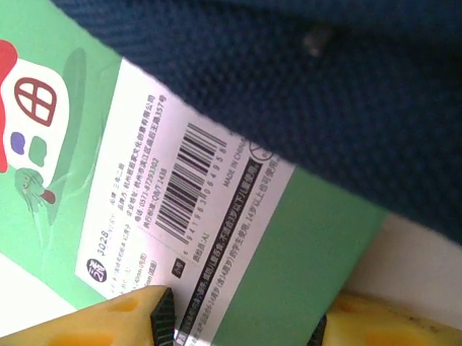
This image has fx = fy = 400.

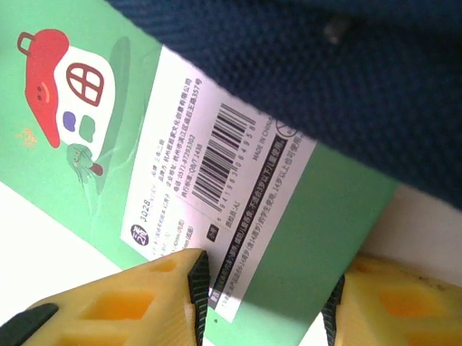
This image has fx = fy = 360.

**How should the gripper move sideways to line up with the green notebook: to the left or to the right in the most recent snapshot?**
left

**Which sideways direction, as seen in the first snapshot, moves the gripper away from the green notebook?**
right

